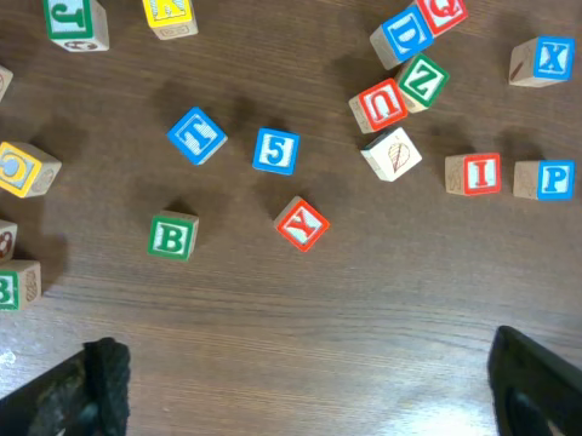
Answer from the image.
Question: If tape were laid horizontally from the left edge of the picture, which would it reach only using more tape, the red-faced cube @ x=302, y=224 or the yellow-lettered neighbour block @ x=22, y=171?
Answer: The red-faced cube.

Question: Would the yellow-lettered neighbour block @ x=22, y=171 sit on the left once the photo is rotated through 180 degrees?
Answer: No.

